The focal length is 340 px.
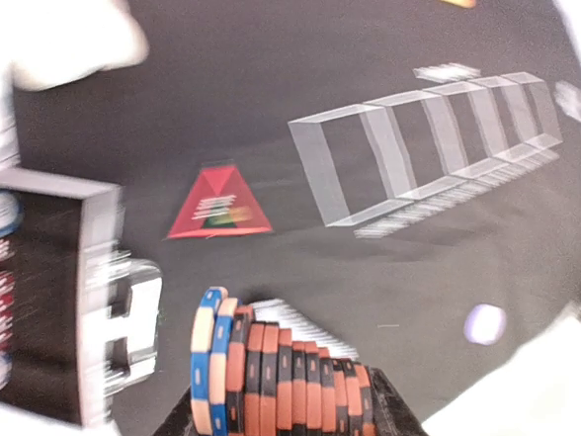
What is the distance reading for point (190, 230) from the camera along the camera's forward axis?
0.253m

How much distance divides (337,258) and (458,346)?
7.41 inches

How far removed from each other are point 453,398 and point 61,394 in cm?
40.1

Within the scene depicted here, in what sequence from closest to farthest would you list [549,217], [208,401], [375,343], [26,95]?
[208,401]
[26,95]
[375,343]
[549,217]

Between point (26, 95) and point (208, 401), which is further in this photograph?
point (26, 95)

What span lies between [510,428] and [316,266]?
1.388 ft

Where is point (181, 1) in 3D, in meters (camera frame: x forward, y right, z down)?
(0.252, -0.099, -0.196)

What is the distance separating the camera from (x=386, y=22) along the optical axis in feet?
1.009

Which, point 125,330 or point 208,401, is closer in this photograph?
point 208,401

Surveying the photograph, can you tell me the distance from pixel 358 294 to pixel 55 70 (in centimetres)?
32.3

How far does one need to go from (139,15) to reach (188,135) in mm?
127

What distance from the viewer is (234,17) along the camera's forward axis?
0.266 metres

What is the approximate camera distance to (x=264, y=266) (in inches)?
10.74

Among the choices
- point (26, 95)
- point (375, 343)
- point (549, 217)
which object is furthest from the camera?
point (549, 217)

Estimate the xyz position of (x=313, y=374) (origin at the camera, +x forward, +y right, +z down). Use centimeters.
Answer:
(7.3, 0.5, 3.7)

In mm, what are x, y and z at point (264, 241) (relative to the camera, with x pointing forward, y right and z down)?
(273, -21, 19)

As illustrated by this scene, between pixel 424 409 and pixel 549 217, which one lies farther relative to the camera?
pixel 549 217

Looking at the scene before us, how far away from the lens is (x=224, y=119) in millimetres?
264

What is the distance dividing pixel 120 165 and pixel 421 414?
0.393 m

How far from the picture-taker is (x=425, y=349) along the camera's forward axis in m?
0.315

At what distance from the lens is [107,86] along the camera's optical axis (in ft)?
0.779

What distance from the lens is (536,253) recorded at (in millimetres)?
367

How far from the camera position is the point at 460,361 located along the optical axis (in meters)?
0.329
